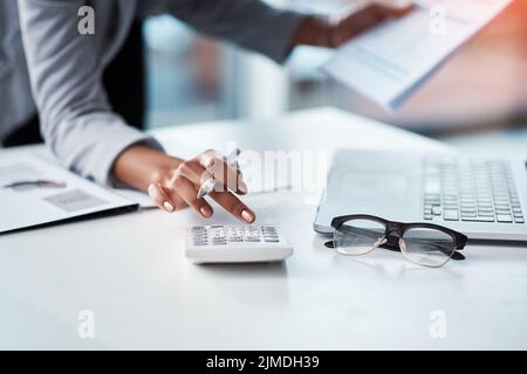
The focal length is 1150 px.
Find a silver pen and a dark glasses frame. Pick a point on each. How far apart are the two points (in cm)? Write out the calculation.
Silver pen: pixel (212, 179), depth: about 124.9 cm
Dark glasses frame: pixel (401, 231), depth: about 119.9 cm
Difference in the image plane: about 20.5 cm
Depth difference = 124.9 - 119.9 = 5.0 cm
Distance = sqrt(difference in the image plane^2 + depth difference^2) = sqrt(20.5^2 + 5.0^2) = 21.1 cm
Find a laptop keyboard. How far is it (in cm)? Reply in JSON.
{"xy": [470, 192], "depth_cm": 132.7}
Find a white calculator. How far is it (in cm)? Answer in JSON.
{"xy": [235, 244], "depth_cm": 116.1}
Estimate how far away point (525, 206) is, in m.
1.29
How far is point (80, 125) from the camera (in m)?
1.44
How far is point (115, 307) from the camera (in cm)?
109.0
